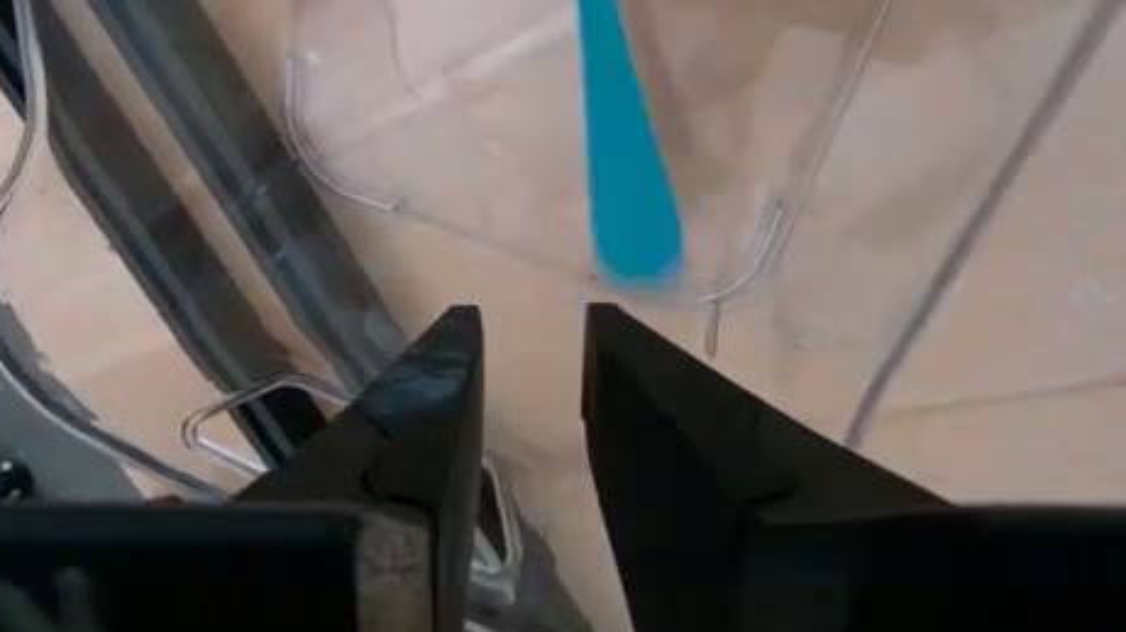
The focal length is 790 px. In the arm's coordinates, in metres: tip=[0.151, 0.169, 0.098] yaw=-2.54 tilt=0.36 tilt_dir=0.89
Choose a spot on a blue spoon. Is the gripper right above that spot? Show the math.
Blue spoon: pixel (628, 181)
Where the gripper would land: (636, 109)
Gap right in the picture ≈ 0.000 m
Gap up in the picture ≈ -0.021 m
Picture right, in the arm's axes = (cos(yaw), sin(yaw)) = (cos(-2.54), sin(-2.54)) = (-0.824, -0.566)
Picture up, in the arm's axes = (-sin(yaw), cos(yaw)) = (0.566, -0.824)
Move = gap right · picture right + gap up · picture up = 0.000 · (-0.824, -0.566) + (-0.021) · (0.566, -0.824) = (-0.012, 0.017) m
Target = tip + move = (0.151, 0.169) + (-0.012, 0.017) = (0.139, 0.186) m
Length of the move = √((-0.012)² + 0.017²) = 0.021 m
Lined up (within 0.02 m)? 0.021 ≥ 0.02, so no
